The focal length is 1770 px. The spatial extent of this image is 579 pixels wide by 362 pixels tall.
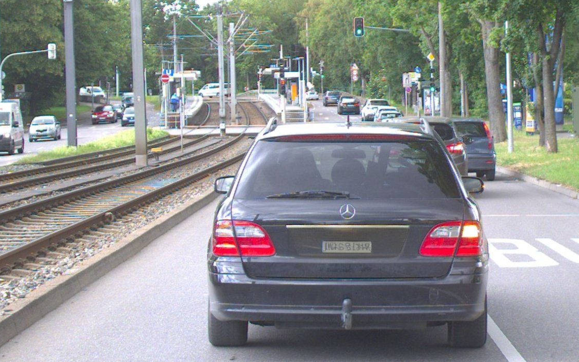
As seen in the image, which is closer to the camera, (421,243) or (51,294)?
(421,243)

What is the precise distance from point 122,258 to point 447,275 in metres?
7.41

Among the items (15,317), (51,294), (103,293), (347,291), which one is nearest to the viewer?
(347,291)

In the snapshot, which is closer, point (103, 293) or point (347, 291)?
point (347, 291)

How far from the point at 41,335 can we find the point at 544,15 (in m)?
34.5

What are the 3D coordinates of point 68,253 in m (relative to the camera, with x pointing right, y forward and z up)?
(-2.32, 18.73, -0.76)

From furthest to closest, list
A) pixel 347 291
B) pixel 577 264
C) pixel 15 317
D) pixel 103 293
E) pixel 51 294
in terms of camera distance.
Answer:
pixel 577 264 > pixel 103 293 > pixel 51 294 > pixel 15 317 > pixel 347 291

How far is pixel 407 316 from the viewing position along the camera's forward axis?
1013cm

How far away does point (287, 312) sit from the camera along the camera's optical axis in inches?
402

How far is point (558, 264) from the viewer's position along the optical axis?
18314 millimetres

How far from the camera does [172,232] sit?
22.0m

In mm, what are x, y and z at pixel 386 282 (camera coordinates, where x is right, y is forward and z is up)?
(562, 10244, -582)

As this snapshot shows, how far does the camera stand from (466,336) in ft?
36.4

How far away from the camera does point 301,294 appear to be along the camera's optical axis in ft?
33.4

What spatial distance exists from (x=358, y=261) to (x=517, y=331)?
267 cm

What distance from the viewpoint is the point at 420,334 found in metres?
10.4

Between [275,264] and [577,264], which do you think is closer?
[275,264]

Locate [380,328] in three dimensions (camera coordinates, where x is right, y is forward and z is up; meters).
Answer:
(0.52, 10.10, -0.83)

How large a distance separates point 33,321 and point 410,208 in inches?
131

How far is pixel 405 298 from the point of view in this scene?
1020cm

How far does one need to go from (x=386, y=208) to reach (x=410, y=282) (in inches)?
17.5

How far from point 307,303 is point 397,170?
0.95 meters

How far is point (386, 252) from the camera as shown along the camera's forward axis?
1029 centimetres
